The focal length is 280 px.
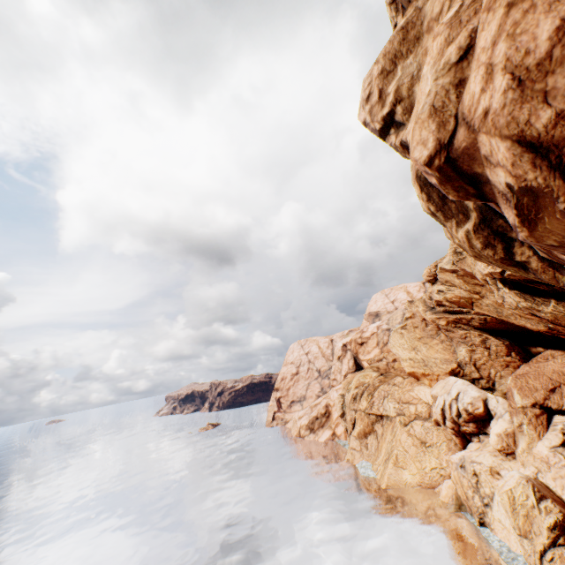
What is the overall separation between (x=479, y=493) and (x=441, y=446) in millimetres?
12698

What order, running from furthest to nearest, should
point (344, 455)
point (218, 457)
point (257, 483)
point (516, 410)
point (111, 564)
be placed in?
point (218, 457), point (344, 455), point (257, 483), point (111, 564), point (516, 410)

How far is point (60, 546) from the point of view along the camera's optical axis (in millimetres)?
43188

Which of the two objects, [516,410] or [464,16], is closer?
[464,16]

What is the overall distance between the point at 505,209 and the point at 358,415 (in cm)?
6108

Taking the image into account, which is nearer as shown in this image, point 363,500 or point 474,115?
point 474,115

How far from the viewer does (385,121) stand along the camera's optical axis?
8.55m

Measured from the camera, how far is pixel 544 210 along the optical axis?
3.97 m

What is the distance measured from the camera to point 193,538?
38.9 metres

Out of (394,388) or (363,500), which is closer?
(363,500)

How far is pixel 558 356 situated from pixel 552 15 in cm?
4361

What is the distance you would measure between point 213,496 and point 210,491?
288 centimetres

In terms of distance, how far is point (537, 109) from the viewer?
142 inches

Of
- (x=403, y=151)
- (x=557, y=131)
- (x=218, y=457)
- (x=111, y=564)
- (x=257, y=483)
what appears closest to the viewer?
(x=557, y=131)

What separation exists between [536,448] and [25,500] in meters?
101

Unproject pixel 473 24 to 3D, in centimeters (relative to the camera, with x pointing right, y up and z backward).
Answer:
(318, 430, -470)

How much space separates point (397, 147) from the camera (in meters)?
8.22

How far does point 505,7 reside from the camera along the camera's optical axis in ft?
12.5

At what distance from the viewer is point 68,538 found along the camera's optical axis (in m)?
45.4

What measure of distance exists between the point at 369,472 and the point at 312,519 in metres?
15.1

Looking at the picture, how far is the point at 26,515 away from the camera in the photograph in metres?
58.0

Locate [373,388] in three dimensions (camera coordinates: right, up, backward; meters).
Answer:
(19.59, -22.81, -60.56)

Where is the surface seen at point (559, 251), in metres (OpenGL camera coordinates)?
(4.58, 0.52, -4.68)
